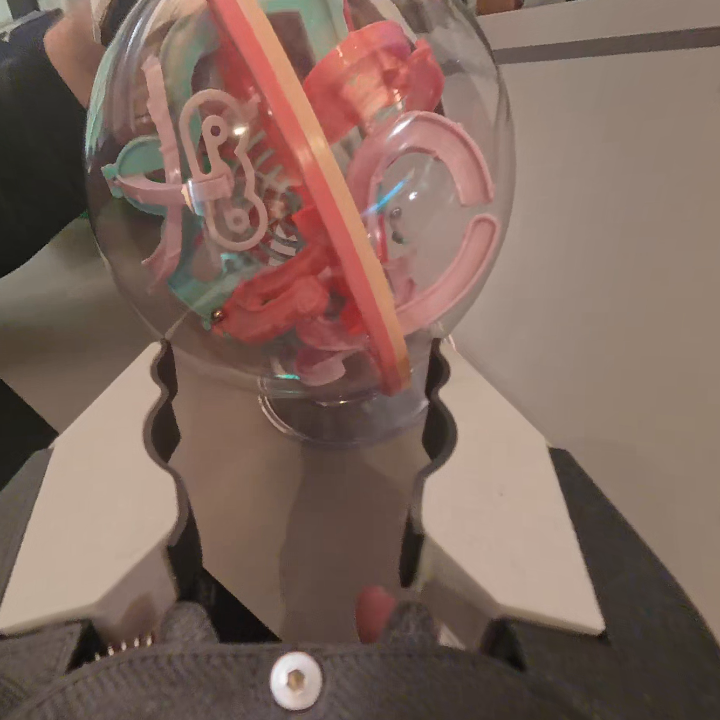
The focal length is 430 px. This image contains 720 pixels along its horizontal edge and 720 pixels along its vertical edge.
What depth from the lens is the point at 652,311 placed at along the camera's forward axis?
24.0 centimetres

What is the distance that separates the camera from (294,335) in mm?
116

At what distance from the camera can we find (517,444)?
94 mm

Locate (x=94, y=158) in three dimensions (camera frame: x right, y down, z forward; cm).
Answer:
(-7.9, -5.9, 12.1)

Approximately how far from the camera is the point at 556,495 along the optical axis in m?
0.083

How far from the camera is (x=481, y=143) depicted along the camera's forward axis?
12.8 cm

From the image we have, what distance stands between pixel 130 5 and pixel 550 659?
205mm

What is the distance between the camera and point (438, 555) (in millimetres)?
69

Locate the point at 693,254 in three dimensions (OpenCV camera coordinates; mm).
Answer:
(173, -54, 262)

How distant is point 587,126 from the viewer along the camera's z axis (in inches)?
15.05

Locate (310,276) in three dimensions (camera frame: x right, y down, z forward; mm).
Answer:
(-13, -20, 107)

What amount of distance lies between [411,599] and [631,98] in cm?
42.8

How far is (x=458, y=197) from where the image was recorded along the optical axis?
121 mm

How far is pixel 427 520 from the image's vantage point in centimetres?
7.4

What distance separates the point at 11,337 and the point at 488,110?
402 millimetres
